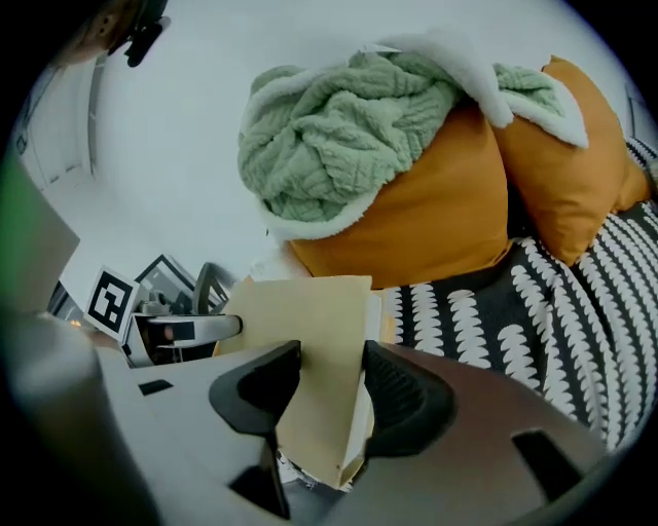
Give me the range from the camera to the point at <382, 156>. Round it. From the viewpoint of this photo, the point at <382, 156> is 16 cm away.
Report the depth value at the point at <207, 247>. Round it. The depth of the point at <207, 247> is 82 cm.
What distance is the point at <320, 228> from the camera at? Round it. From the look of it, the point at <320, 228> is 24 cm from the camera.
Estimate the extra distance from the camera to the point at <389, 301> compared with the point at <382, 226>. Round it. The additional distance from the camera to the point at <389, 301>, beyond the point at <382, 226>, is 8 cm.
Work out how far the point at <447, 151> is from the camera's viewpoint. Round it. The point at <447, 151> sits 15 cm from the camera.
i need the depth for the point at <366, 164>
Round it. Seen from the camera, the point at <366, 164> lies at a depth of 16 cm.
